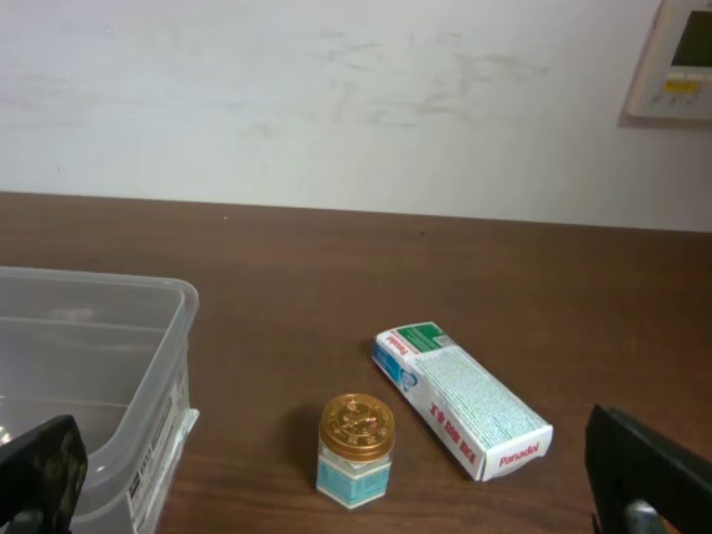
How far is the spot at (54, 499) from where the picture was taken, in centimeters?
7.6 centimeters.
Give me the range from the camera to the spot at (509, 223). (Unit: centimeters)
63.5 centimeters.
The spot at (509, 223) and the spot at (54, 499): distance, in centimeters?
61.8 centimeters.
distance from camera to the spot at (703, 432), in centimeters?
34.8 centimeters.
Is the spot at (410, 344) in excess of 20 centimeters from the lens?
Yep.
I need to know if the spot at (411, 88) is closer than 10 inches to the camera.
Nope.
